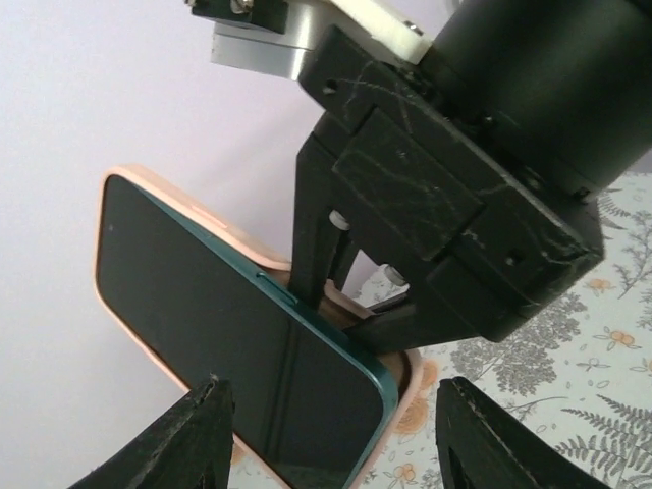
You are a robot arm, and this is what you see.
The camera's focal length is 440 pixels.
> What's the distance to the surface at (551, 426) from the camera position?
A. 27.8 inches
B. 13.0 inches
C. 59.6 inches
B
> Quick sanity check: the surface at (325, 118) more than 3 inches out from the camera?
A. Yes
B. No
A
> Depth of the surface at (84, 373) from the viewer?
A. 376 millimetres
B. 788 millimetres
A
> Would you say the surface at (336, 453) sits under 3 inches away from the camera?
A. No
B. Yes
A
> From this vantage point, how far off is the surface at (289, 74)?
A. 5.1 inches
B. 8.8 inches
A
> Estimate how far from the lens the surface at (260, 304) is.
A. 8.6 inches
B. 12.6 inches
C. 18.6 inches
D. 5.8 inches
D
